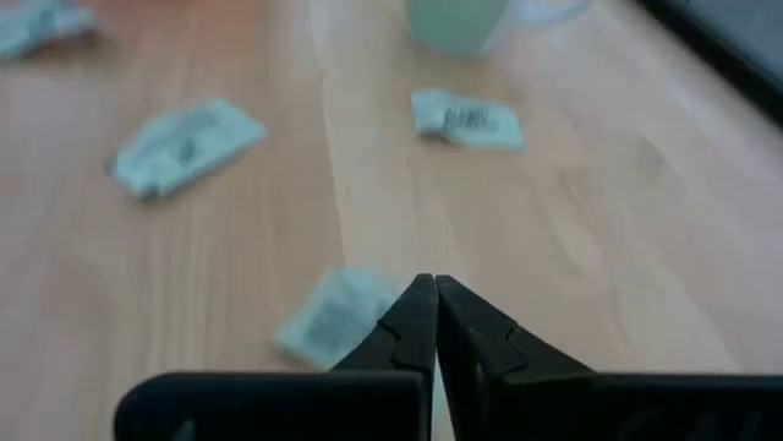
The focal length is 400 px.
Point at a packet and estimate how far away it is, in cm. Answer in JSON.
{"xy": [328, 317], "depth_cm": 13.3}
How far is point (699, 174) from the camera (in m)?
0.220
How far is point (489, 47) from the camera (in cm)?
25.0
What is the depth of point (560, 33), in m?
0.301
